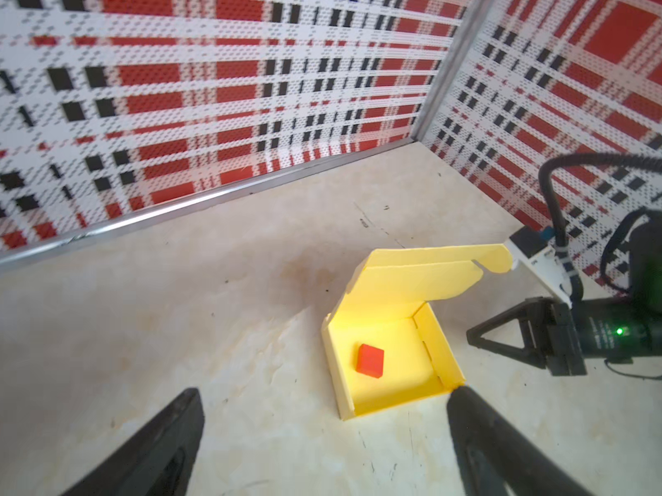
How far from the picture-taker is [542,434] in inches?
14.56

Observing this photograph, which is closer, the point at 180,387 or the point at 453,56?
the point at 180,387

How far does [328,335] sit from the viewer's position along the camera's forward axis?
0.340 m

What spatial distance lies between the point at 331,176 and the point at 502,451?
0.552 meters

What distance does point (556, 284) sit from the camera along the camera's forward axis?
12.60 inches

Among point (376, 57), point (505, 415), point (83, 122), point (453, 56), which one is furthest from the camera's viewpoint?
point (453, 56)

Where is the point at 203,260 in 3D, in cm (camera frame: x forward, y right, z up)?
(39.1, -17.9, -1.6)

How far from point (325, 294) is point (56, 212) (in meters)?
0.377

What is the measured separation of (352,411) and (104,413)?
0.793 ft

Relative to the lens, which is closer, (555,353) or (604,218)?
(555,353)

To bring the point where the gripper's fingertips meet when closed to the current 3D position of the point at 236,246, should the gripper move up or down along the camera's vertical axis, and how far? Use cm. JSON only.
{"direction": "up", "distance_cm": 5.1}

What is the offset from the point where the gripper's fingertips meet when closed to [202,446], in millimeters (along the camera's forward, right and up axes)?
(174, -123, -131)

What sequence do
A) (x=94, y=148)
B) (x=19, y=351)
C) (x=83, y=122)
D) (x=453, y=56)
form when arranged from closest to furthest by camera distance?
(x=19, y=351) → (x=83, y=122) → (x=94, y=148) → (x=453, y=56)

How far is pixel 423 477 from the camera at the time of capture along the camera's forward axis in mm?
305

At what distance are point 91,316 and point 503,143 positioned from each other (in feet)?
2.838

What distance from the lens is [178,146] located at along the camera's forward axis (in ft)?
1.383

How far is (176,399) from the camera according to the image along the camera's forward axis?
0.277ft

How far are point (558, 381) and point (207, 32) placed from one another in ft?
2.188

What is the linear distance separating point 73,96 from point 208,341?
294mm

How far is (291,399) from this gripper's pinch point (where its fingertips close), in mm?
250

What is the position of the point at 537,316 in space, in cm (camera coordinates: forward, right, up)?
(30.1, 21.9, -6.8)

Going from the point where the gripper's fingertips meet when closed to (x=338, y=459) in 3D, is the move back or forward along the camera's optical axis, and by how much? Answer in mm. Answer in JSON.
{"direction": "forward", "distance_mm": 199}

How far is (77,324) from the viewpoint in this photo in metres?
0.303

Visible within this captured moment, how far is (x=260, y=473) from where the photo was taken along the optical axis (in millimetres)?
270

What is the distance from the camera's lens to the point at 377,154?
0.693 m

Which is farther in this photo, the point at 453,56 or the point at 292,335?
the point at 453,56

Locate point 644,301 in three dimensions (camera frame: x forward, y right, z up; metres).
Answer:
(0.261, 0.287, -0.046)
